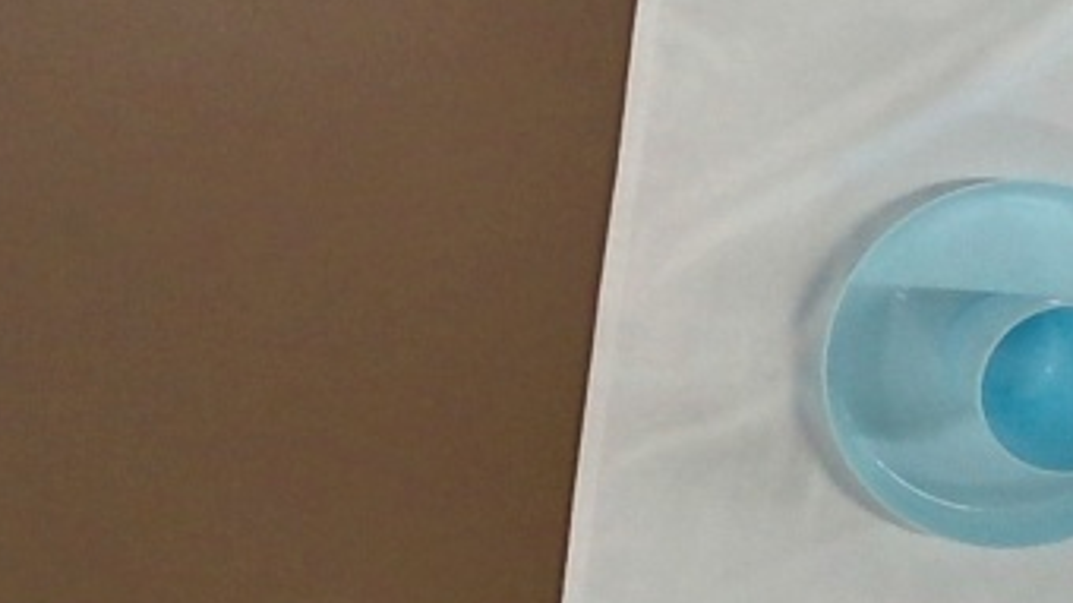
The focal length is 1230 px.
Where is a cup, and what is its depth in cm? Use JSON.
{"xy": [1068, 386], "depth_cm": 55.3}
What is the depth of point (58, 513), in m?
0.66
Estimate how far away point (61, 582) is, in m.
0.67
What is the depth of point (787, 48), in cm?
59.9
